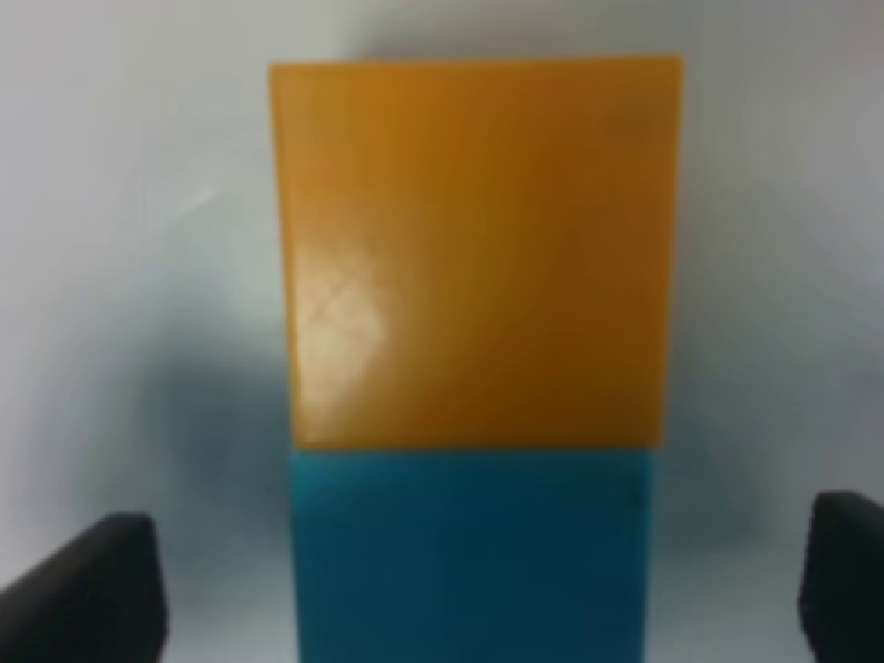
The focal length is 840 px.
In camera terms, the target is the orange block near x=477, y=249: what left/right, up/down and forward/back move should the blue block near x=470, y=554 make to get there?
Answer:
0.1 cm to the right, 3.7 cm up, 0.9 cm back.
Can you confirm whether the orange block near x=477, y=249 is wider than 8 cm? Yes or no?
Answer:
No.
